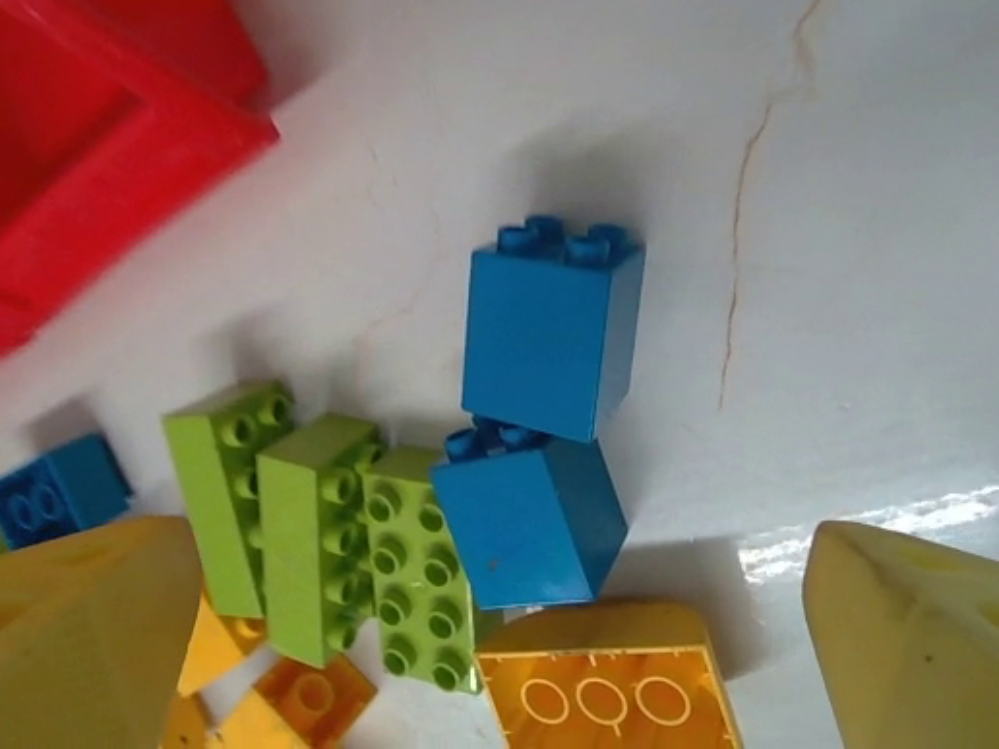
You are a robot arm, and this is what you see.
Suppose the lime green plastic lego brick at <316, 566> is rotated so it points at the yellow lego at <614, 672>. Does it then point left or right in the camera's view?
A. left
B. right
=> B
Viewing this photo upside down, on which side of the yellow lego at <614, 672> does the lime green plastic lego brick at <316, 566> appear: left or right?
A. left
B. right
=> B
